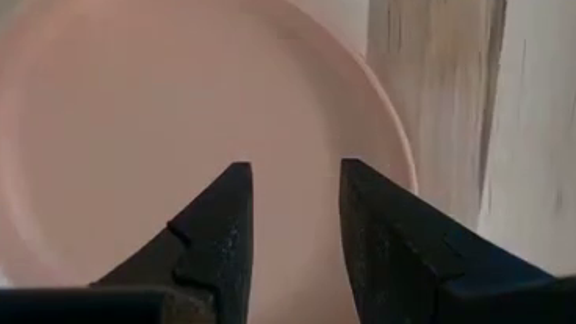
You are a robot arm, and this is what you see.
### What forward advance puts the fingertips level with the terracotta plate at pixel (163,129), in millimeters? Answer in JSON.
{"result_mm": 96}

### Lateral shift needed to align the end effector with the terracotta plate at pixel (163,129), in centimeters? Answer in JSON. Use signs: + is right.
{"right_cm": -4.6}

